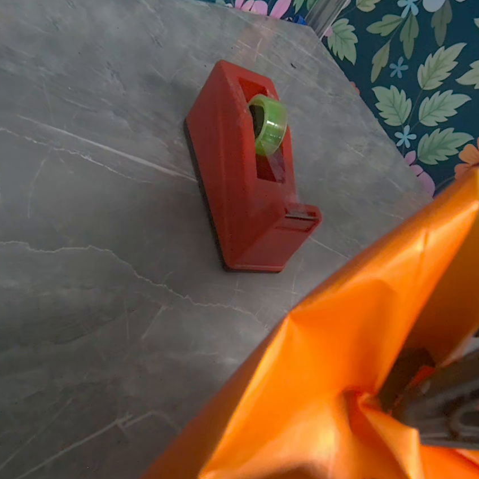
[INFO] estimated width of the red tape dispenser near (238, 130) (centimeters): 7.8
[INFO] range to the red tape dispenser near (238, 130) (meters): 0.292
